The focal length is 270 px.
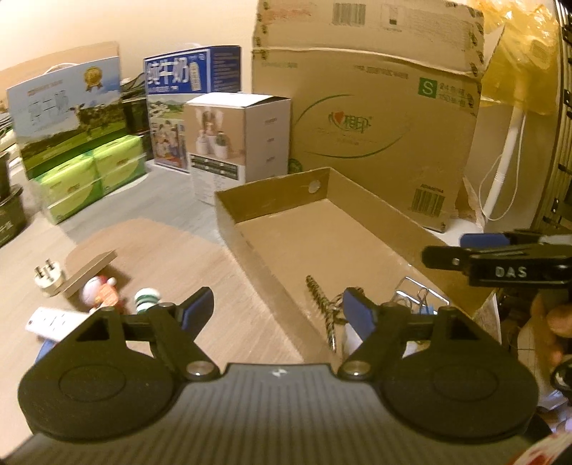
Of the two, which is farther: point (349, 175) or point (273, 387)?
point (349, 175)

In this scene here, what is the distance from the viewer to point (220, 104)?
35.1cm

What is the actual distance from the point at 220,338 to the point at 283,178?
256 mm

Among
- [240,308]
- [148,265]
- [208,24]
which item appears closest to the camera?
[240,308]

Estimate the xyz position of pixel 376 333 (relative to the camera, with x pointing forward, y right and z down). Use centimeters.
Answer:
(7.6, 3.1, 3.4)

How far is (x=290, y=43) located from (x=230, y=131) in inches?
7.64

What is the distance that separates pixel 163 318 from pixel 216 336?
0.186 m

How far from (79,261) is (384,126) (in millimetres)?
514

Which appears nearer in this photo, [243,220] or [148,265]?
[148,265]

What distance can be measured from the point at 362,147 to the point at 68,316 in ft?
1.507

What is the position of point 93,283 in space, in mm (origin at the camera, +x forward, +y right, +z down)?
(243, -208, 64)

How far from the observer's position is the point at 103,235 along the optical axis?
1.232ft

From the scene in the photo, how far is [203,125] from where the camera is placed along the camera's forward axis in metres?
0.378

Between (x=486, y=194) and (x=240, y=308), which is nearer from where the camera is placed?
(x=240, y=308)

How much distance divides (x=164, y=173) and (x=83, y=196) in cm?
19.7

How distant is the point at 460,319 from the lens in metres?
0.074

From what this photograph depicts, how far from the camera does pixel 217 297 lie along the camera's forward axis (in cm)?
29.4

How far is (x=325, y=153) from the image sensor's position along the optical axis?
0.448 meters

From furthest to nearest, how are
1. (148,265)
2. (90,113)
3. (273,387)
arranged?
(90,113), (148,265), (273,387)

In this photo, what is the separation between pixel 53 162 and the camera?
15.28 inches

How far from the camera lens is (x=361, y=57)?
331 mm

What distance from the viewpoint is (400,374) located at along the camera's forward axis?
0.054 m

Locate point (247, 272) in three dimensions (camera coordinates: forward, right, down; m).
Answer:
(0.313, -0.037, 0.054)
